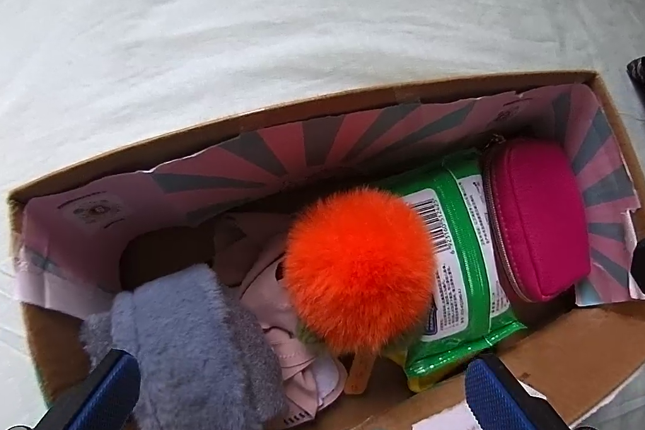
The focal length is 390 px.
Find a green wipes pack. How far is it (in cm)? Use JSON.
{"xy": [470, 318], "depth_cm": 18.9}
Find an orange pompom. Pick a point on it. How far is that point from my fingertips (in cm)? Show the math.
Where the fingertips would meet: at (303, 346), depth ≈ 13.1 cm
Orange pompom: at (358, 267), depth ≈ 15.4 cm
Ahead = object depth - fingertip depth = 15.4 - 13.1 = 2.3 cm
Right of the fingertips ≈ 2.2 cm
Down from the fingertips ≈ -2.6 cm
Distance = √(ahead² + right² + down²) = √(2.3² + 2.2² + (-2.6)²) = 4.1 cm
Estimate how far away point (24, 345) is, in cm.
20.7
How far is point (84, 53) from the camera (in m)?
0.237
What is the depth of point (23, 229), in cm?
12.9
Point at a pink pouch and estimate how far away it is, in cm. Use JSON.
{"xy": [533, 195], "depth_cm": 19.7}
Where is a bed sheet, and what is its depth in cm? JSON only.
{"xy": [116, 2], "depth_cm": 24.5}
